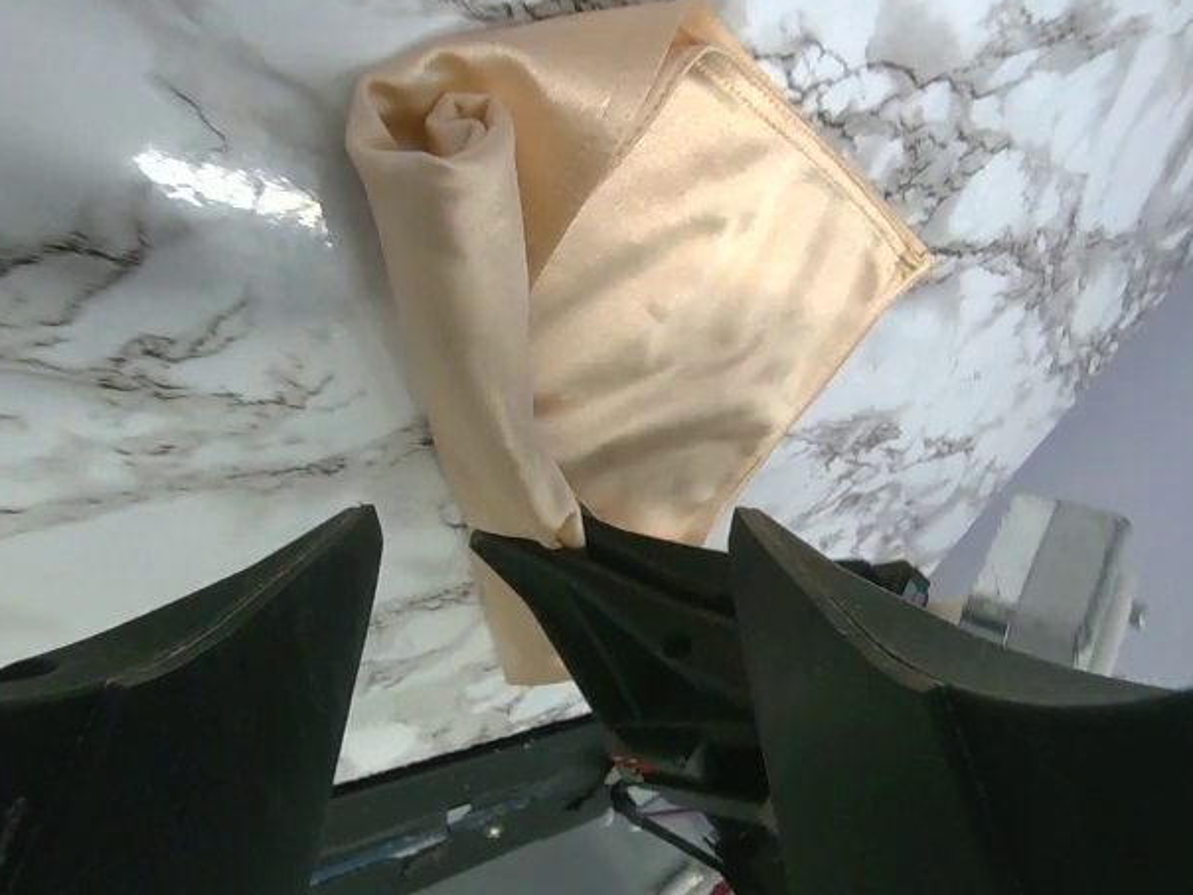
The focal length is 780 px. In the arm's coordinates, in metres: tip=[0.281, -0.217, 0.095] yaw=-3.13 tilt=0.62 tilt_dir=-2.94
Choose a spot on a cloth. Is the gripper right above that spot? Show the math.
Cloth: at (640, 263)
Spot straight below the gripper: (376, 324)
Error right in the image ≈ 0.074 m
Error up in the image ≈ -0.001 m
Image right, in the arm's axes = (cos(yaw), sin(yaw)) = (cos(-3.13), sin(-3.13)) = (-1.000, -0.012)
Image up, in the arm's axes = (-sin(yaw), cos(yaw)) = (0.012, -1.000)
Move = error right × image right + error up × image up = 0.074 × (-1.000, -0.012) + (-0.001) × (0.012, -1.000) = (-0.074, 0.000) m
Target = tip + move = (0.281, -0.217) + (-0.074, 0.000) = (0.207, -0.217) m
Distance to move = √((-0.074)² + 0.000²) = 0.074 m
Lined up (within 0.02 m)? 0.074 ≥ 0.02, so no
